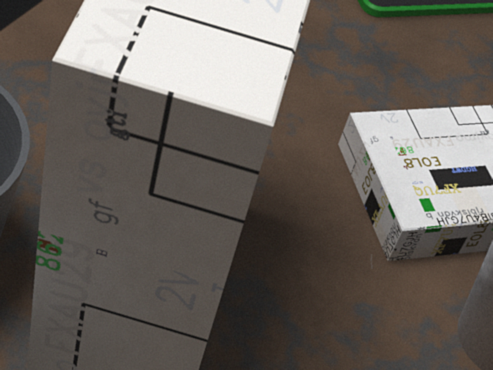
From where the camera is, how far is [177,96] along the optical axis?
0.268 metres

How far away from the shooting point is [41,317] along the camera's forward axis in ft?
1.158

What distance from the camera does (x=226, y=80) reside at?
275 mm

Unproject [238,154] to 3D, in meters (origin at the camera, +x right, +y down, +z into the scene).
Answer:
(-0.002, -0.008, 0.278)

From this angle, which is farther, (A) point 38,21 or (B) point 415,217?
(A) point 38,21

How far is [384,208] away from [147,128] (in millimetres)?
261

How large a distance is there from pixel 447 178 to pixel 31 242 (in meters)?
0.207

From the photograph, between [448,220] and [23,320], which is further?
[448,220]

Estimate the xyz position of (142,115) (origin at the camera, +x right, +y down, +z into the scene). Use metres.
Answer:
(-0.027, -0.018, 0.275)

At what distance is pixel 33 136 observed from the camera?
53.0cm

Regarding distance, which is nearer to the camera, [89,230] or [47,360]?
[89,230]

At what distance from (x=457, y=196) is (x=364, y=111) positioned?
0.297 ft

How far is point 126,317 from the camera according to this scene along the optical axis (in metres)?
0.342

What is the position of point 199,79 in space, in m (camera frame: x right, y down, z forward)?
(-0.012, -0.027, 0.273)

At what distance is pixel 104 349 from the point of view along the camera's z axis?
358 mm

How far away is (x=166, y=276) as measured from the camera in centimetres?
32.2

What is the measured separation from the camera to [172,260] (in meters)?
0.316

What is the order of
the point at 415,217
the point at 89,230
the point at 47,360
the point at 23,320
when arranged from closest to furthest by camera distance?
the point at 89,230 → the point at 47,360 → the point at 23,320 → the point at 415,217

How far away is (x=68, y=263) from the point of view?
1.076 feet

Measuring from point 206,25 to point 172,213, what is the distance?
0.054 metres

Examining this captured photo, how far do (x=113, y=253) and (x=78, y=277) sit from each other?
0.020 m

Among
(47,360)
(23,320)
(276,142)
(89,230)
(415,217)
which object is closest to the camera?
(89,230)

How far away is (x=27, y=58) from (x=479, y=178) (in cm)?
24.7
